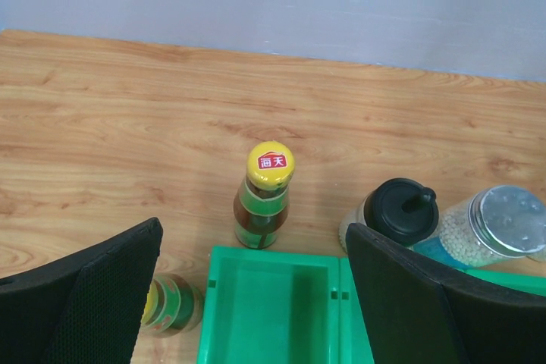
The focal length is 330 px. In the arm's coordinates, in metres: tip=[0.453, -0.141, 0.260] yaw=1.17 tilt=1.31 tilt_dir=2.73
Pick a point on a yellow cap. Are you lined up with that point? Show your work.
Yellow cap: pixel (270, 159)
Spot straight below the gripper: (244, 291)
Error right in the image ≈ 0.012 m
Error up in the image ≈ 0.063 m
Image right, in the arm's axes = (cos(yaw), sin(yaw)) = (cos(1.17), sin(1.17)) = (0.390, 0.921)
Image up, in the arm's axes = (-sin(yaw), cos(yaw)) = (-0.921, 0.390)
Move = error right × image right + error up × image up = 0.012 × (0.390, 0.921) + 0.063 × (-0.921, 0.390) = (-0.053, 0.036) m
Target = tip + move = (0.453, -0.141) + (-0.053, 0.036) = (0.400, -0.105) m
Length of the move = √((-0.053)² + 0.036²) = 0.064 m
Lined up (within 0.02 m)? 0.064 ≥ 0.02, so no
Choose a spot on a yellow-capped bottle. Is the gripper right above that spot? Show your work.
Yellow-capped bottle: pixel (262, 201)
Spot straight below the gripper: (244, 291)
Error right in the image ≈ 0.009 m
Error up in the image ≈ 0.047 m
Image right, in the arm's axes = (cos(yaw), sin(yaw)) = (cos(1.17), sin(1.17)) = (0.390, 0.921)
Image up, in the arm's axes = (-sin(yaw), cos(yaw)) = (-0.921, 0.390)
Move = error right × image right + error up × image up = 0.009 × (0.390, 0.921) + 0.047 × (-0.921, 0.390) = (-0.040, 0.027) m
Target = tip + move = (0.453, -0.141) + (-0.040, 0.027) = (0.413, -0.114) m
Length of the move = √((-0.040)² + 0.027²) = 0.048 m
Lined up (within 0.02 m)? 0.048 ≥ 0.02, so no
